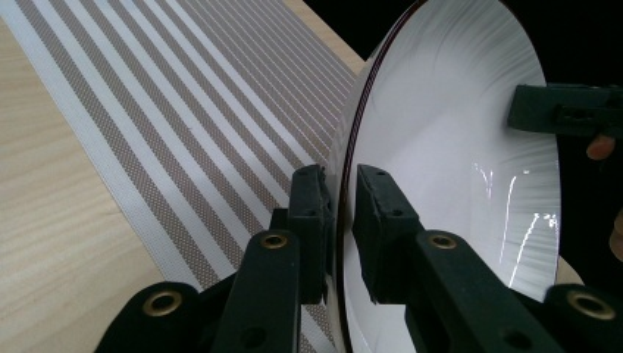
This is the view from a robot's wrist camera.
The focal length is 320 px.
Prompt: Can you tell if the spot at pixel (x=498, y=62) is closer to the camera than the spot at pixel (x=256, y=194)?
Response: Yes

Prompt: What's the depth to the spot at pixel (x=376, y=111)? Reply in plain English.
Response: The z-distance from the camera to the spot at pixel (x=376, y=111) is 0.134 m.

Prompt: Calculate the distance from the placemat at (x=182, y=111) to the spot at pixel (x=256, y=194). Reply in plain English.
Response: The Euclidean distance from the placemat at (x=182, y=111) to the spot at pixel (x=256, y=194) measures 0.094 m.

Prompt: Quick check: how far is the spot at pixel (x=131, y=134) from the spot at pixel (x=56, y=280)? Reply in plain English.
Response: The direct distance between the spot at pixel (x=131, y=134) and the spot at pixel (x=56, y=280) works out to 0.106 m.

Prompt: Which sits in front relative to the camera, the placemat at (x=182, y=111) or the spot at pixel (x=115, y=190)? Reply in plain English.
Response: Checking the placemat at (x=182, y=111) against the spot at pixel (x=115, y=190), the one with less depth is the spot at pixel (x=115, y=190).

